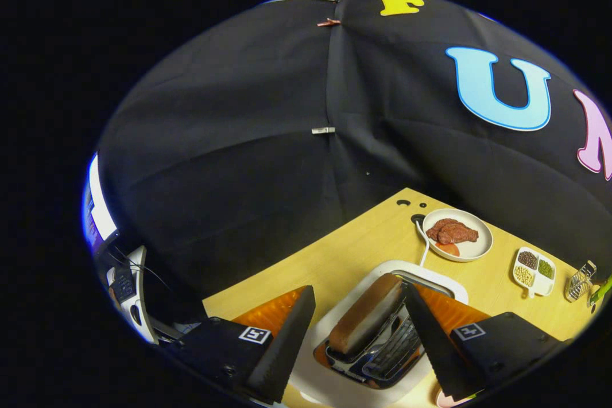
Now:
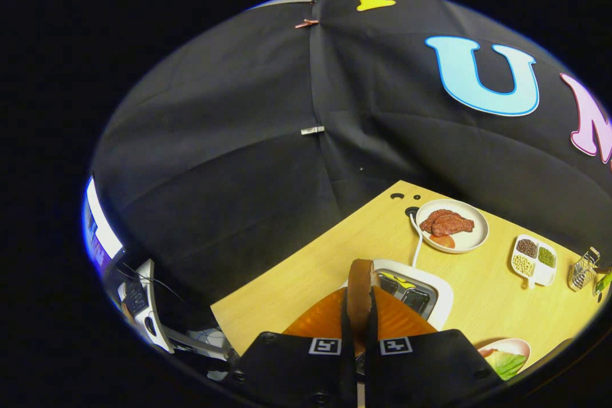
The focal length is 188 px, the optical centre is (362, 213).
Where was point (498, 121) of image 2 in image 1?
[508, 134]
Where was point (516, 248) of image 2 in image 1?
[518, 260]
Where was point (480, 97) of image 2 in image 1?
[493, 110]
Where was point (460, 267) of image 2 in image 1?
[464, 275]
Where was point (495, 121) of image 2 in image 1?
[505, 135]
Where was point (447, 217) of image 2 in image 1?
[453, 226]
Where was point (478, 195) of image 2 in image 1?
[482, 207]
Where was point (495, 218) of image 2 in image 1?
[498, 230]
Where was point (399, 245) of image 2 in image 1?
[404, 251]
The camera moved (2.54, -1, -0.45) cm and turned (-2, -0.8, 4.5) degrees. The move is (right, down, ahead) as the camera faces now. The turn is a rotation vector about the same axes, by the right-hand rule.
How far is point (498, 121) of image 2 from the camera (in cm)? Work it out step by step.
Same point in image 1: (508, 134)
Lens distortion: too large to triangulate
Estimated depth ≈ 36.7 cm
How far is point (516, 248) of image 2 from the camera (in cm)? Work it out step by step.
Same point in image 1: (518, 260)
Lens distortion: too large to triangulate
Estimated depth ≈ 35.9 cm
